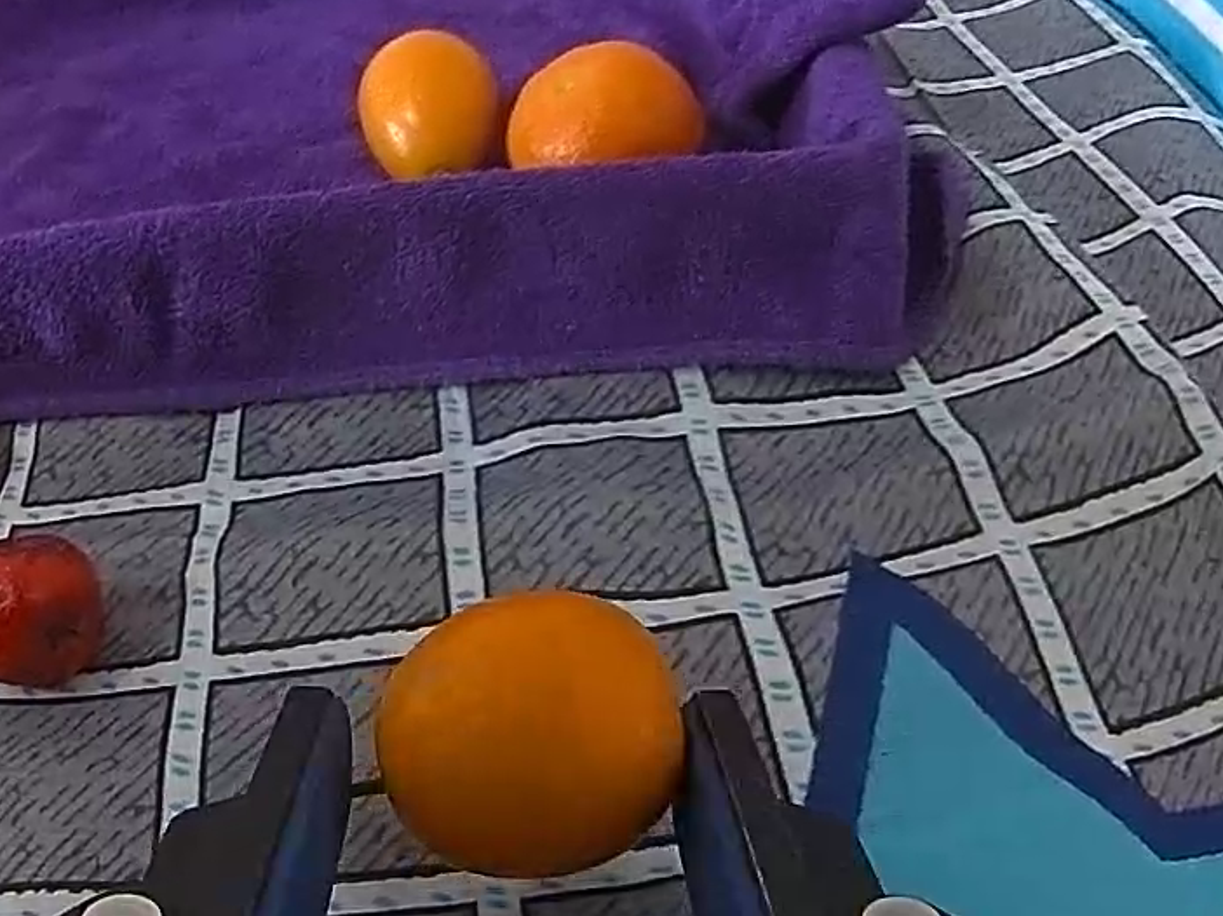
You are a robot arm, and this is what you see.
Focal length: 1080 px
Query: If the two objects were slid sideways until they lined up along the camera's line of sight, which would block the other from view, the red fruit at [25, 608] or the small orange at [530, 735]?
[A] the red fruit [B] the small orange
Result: B
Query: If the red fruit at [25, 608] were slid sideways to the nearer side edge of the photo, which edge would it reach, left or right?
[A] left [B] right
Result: A
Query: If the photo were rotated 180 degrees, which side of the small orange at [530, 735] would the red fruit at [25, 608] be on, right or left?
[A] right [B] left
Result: A
